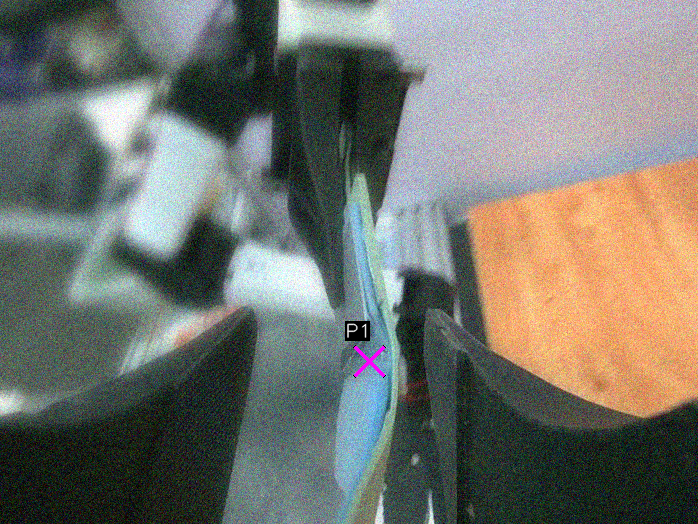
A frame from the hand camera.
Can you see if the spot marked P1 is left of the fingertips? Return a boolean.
false
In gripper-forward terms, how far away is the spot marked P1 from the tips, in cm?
1.2
